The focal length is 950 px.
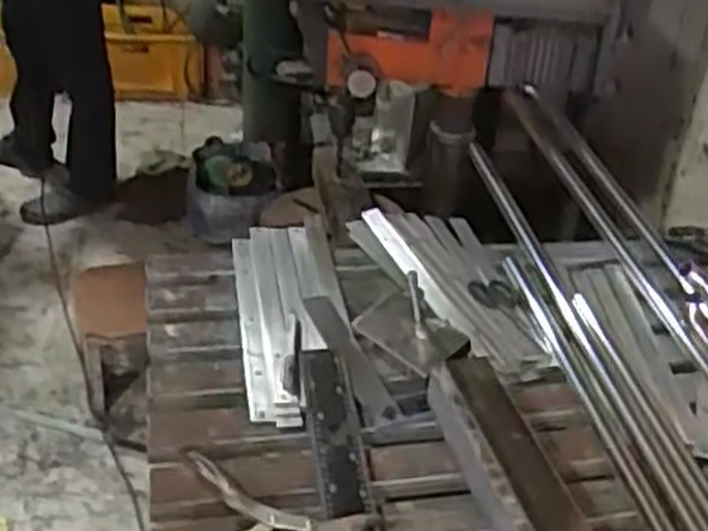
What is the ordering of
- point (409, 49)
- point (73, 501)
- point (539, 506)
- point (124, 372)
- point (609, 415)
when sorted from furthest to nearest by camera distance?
point (124, 372)
point (73, 501)
point (409, 49)
point (609, 415)
point (539, 506)

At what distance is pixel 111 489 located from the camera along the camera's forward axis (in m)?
2.096

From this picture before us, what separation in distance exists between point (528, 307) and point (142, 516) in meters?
1.166

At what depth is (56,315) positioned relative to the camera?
248.7 cm

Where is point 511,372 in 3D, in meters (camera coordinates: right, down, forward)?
(0.179, 0.122, 1.068)

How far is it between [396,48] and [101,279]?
1.059 meters

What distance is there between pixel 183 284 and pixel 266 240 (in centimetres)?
12.1

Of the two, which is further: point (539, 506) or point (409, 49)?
point (409, 49)

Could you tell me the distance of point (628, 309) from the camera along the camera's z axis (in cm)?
119.4

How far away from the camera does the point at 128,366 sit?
238.5 centimetres

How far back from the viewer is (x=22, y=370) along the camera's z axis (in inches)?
91.35

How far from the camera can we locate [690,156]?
1.796 m

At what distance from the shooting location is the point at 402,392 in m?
1.032

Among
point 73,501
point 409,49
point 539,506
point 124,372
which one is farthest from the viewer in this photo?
point 124,372

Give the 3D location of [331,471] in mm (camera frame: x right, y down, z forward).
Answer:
(-20, 199, 928)

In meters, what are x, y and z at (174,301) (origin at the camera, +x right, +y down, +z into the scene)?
(-0.211, 0.043, 1.158)

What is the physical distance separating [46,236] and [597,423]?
2143 millimetres

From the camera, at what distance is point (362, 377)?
107.9cm

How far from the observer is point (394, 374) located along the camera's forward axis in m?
1.080

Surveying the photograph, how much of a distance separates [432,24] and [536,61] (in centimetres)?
19.1

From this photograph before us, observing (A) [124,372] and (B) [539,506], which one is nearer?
(B) [539,506]

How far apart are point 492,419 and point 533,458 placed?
0.218 feet

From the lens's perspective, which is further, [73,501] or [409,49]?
[73,501]
